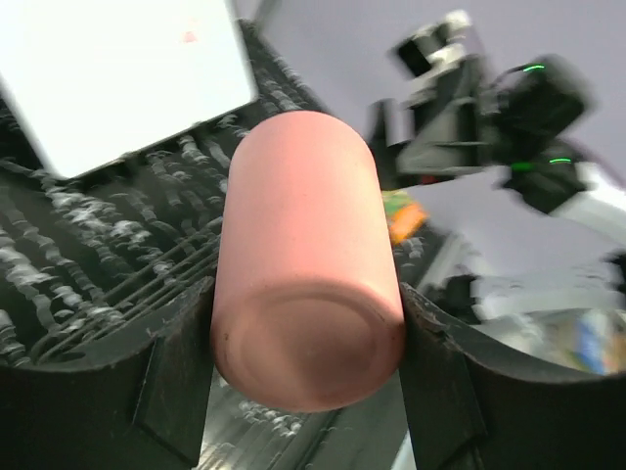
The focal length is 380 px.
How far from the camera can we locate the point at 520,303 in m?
0.599

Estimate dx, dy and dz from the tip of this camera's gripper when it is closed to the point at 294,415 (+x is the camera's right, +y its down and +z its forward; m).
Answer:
(-0.027, 0.238, 0.404)

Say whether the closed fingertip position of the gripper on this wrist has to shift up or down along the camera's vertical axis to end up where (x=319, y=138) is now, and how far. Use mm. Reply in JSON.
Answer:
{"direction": "up", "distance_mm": 62}

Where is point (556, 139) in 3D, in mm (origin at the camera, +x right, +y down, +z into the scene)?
(247, -101, 386)

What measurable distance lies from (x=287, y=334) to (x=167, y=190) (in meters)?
0.562

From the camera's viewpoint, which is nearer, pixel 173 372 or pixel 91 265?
pixel 173 372

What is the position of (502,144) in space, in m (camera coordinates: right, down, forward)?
(0.193, -0.096, 0.388)

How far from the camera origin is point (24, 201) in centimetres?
49.8

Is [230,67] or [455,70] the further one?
[230,67]

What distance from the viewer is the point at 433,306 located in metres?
0.115

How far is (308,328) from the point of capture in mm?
108

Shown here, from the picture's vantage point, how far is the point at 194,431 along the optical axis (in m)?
0.109

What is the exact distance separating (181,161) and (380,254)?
0.598m

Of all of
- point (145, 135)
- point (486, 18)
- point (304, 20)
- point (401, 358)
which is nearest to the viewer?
point (401, 358)

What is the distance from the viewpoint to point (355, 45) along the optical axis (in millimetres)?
863

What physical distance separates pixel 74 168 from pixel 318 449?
0.521 metres

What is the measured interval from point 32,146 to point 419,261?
728 mm

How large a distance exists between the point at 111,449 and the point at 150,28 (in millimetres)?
657

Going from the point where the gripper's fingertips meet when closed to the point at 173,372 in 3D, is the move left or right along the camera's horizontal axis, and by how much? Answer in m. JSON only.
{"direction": "left", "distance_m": 0.032}

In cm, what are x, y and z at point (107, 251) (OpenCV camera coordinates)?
(-28.6, 1.7, 52.2)

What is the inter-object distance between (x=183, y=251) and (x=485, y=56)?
66.0 centimetres

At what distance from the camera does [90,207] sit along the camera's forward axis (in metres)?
0.537

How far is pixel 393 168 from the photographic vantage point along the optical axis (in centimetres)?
41.2

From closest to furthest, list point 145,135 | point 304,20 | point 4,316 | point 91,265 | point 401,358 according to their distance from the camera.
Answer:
point 401,358 < point 4,316 < point 91,265 < point 145,135 < point 304,20

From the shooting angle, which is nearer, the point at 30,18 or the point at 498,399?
the point at 498,399

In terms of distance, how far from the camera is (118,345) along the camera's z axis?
0.081 meters

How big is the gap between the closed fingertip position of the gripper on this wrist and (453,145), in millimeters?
232
